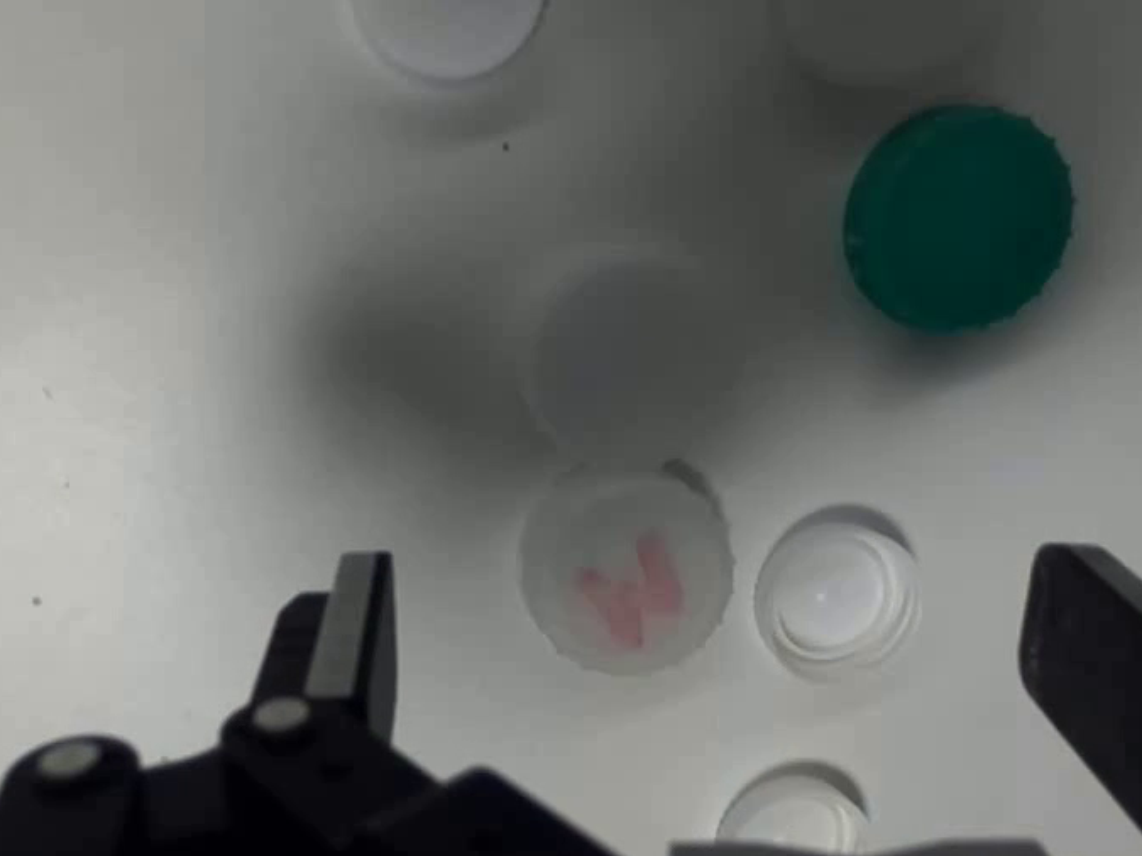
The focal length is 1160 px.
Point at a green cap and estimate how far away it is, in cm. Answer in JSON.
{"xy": [956, 224], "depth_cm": 20.6}
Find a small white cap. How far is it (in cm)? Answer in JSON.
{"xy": [836, 599], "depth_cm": 22.9}
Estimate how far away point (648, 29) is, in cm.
19.7
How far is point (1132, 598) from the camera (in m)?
0.137
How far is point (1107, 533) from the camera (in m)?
0.236
